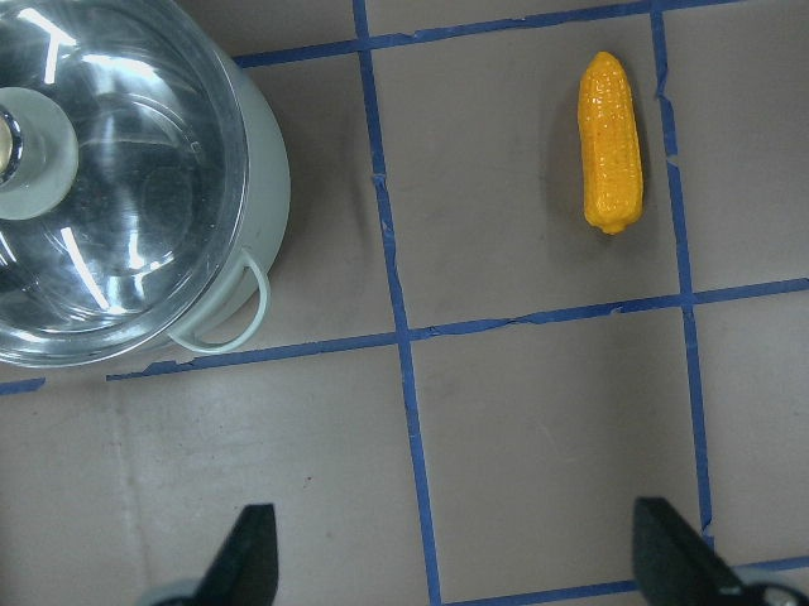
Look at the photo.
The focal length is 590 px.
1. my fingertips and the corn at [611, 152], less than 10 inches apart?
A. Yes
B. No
B
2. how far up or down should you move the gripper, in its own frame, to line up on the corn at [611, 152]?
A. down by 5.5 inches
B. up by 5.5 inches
B
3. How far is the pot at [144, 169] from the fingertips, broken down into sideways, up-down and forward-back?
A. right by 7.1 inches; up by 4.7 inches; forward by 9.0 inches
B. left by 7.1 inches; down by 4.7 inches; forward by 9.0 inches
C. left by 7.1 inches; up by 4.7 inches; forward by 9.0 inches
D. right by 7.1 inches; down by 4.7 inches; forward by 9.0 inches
C
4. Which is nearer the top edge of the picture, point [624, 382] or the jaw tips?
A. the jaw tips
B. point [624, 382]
B
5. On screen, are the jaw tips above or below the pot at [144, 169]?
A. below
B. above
A
